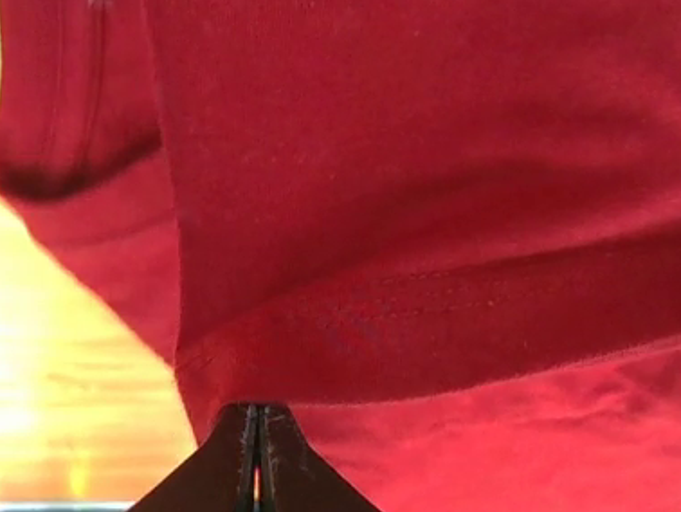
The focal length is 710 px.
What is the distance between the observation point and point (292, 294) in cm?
19.3

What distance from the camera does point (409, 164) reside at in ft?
0.610

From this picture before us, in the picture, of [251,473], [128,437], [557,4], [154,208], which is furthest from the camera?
[128,437]

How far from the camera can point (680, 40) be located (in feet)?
0.581

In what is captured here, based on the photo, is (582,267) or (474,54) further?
(582,267)

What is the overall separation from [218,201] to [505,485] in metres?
0.216

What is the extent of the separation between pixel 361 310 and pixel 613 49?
0.288 feet

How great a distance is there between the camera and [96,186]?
0.621 ft

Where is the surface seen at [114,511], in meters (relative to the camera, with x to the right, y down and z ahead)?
(-0.105, 0.118, 0.310)

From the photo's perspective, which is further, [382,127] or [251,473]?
[382,127]

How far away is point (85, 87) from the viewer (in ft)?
0.567

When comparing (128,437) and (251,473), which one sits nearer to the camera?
(251,473)

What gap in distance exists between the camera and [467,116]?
18.2cm

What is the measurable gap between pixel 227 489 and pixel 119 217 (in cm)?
12.8

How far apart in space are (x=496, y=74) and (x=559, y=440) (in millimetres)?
188

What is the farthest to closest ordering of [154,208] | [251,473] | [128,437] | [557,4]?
1. [128,437]
2. [154,208]
3. [557,4]
4. [251,473]

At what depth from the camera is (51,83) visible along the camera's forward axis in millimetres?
171

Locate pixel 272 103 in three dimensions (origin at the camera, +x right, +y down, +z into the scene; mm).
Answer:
(-17, -37, 173)

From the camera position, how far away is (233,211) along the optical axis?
0.602 ft

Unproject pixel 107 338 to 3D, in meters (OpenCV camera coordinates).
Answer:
(-0.081, 0.028, 0.236)

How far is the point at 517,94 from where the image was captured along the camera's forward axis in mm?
181

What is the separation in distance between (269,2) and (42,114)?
65 mm

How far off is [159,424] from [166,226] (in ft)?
0.352
